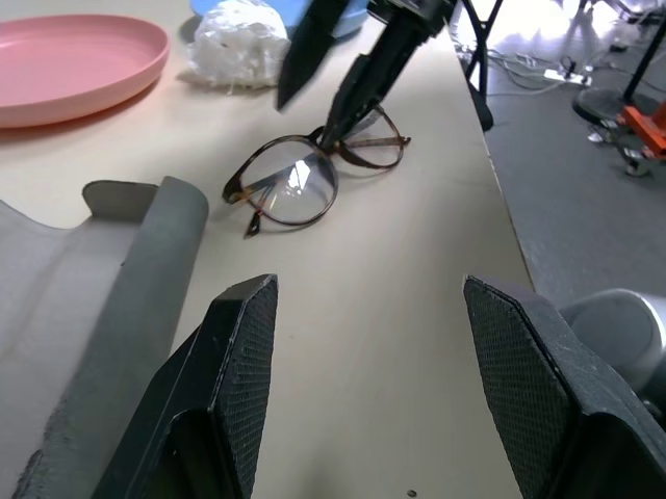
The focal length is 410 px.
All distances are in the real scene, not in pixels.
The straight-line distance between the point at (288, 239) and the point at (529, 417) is 15.2 centimetres.
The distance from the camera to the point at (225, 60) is 30.7 centimetres.
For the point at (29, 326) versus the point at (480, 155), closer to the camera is the point at (29, 326).
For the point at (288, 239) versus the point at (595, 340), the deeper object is the point at (595, 340).
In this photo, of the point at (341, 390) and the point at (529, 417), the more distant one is the point at (341, 390).
